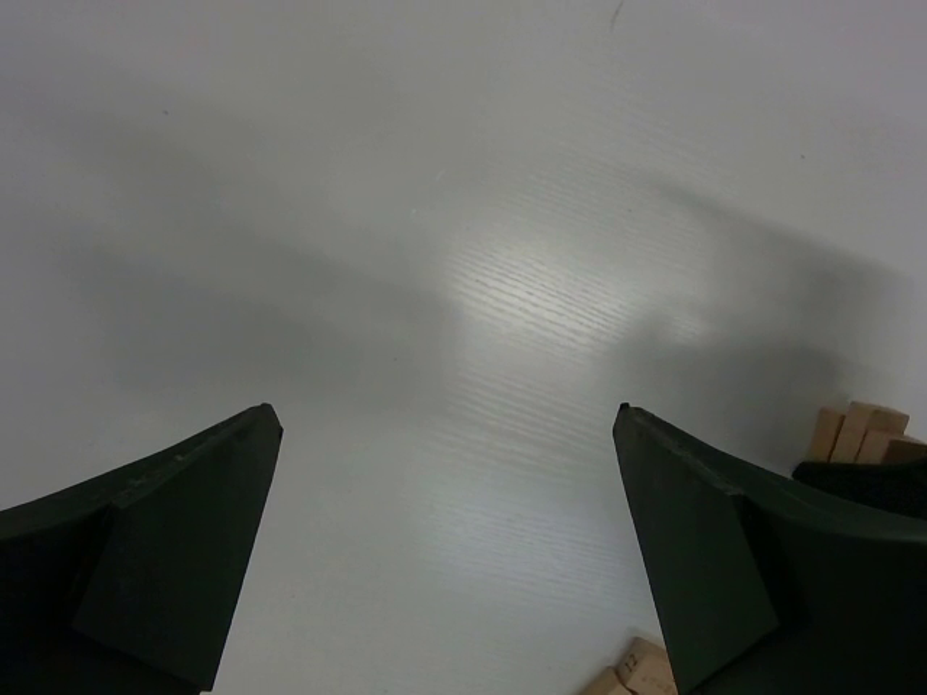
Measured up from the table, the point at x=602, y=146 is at 0.000 metres.
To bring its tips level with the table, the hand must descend 0.137 metres.
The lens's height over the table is 0.280 metres.
